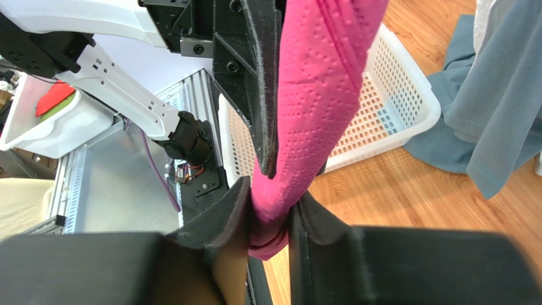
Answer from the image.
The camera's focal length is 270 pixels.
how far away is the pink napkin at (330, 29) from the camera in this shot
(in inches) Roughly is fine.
2
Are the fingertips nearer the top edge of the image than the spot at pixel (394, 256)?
yes
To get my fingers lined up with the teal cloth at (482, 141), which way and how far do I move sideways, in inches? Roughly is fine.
right by 9
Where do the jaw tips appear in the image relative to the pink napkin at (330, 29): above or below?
below
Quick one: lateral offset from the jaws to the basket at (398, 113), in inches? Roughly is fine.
right by 9
